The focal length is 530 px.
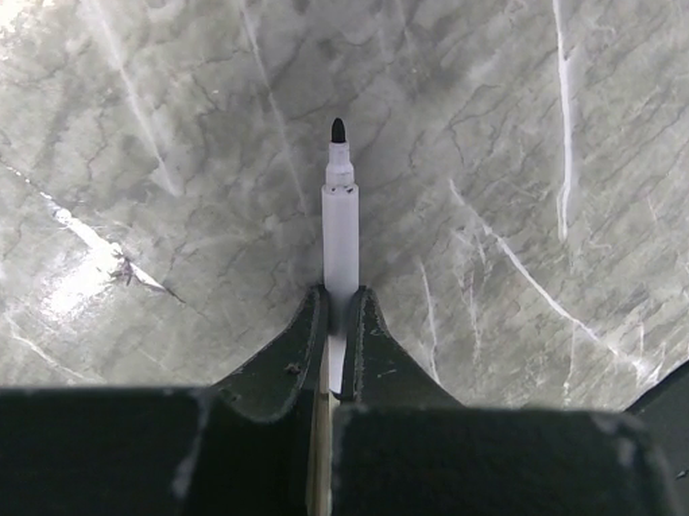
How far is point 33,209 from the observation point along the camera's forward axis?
12.2 centimetres

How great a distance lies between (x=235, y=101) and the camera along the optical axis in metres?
0.122

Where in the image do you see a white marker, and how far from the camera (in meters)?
(340, 213), 0.130 meters

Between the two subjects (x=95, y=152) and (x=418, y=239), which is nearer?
(x=95, y=152)

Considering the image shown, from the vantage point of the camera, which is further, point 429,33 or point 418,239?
point 418,239

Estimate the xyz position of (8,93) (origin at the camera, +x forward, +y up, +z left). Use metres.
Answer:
(0.109, 0.034, 0.069)

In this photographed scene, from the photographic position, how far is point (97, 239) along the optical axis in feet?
0.424

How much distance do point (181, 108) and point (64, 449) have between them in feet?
0.327

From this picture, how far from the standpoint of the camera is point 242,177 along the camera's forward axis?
0.430 ft

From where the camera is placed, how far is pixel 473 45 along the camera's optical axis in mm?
130

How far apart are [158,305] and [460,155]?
0.091m

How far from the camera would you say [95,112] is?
0.115 metres

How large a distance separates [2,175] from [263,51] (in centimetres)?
6.3

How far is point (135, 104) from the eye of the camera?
117 millimetres

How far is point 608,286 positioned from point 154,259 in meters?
0.152

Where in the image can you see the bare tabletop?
[585,112]

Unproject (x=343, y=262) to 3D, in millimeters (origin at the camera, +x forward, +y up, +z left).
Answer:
(136, -1, 0)

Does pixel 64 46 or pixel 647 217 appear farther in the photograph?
pixel 647 217

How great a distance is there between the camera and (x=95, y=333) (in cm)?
14.1
